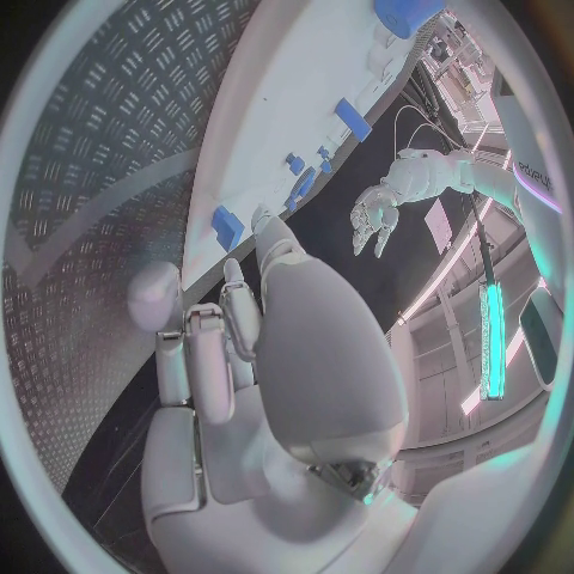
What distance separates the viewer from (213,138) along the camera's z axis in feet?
0.226

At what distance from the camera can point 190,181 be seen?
0.085 metres

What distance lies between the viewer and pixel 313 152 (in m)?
0.208

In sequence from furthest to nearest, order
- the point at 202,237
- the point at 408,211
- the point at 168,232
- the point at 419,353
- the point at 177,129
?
the point at 419,353 → the point at 408,211 → the point at 202,237 → the point at 168,232 → the point at 177,129

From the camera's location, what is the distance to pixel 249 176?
107 mm

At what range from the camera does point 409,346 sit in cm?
229.4

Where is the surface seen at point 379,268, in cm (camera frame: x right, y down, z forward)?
(74.4, -11.2, 109.0)

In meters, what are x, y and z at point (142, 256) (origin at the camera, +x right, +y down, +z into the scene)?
(-0.096, -0.017, 0.086)

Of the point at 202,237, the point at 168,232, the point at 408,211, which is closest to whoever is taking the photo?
the point at 168,232

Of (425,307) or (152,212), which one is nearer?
(152,212)

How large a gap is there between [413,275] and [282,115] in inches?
56.91

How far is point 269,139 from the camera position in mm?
89

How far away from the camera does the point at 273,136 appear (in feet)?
0.296

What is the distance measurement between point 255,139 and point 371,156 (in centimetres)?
99.7

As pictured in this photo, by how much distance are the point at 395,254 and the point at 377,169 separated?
557 mm

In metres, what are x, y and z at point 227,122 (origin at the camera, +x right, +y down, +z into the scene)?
(-0.027, -0.067, 0.063)

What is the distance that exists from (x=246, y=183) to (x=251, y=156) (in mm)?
24

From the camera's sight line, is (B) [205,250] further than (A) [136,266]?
Yes

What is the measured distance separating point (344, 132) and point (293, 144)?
20.6cm

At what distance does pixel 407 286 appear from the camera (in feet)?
3.562

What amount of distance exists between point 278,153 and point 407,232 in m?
1.316

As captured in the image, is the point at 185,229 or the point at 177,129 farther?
the point at 185,229

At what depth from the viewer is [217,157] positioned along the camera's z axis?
0.076 m
